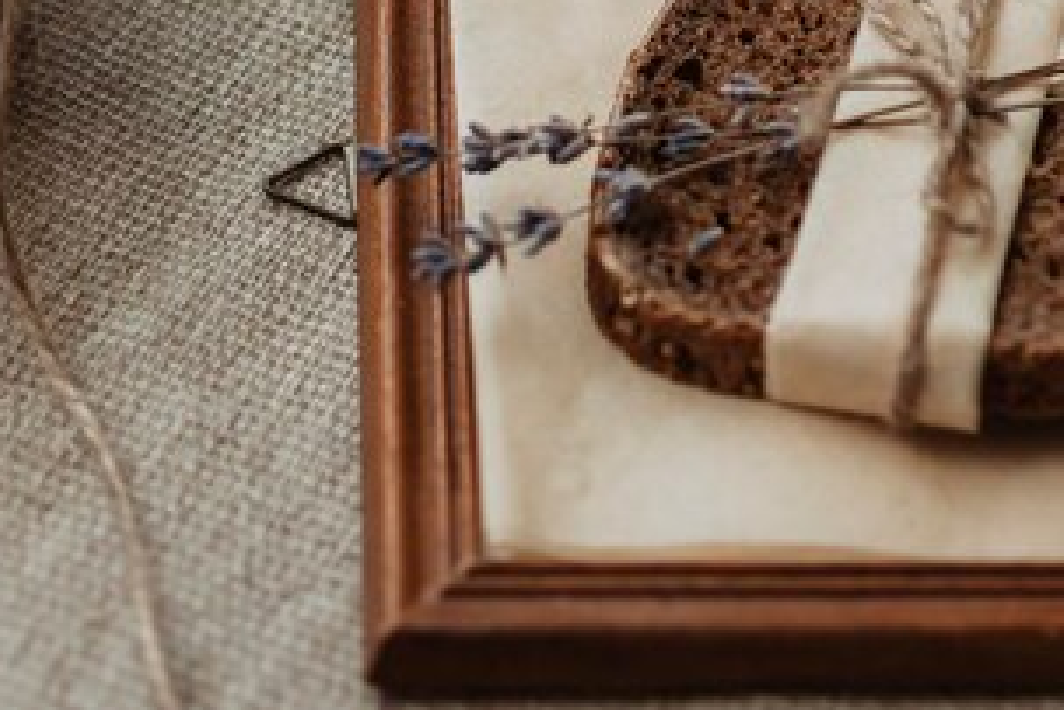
(1) Please tell me the depth of the twine tied around bread at (x=964, y=85) as seen from the camera. Answer in centimeters.
Solution: Around 64.3cm.
(2) Distance of the dried lavender sprig at (x=561, y=141) from the lens in centimeters?
Solution: Around 64.2cm.
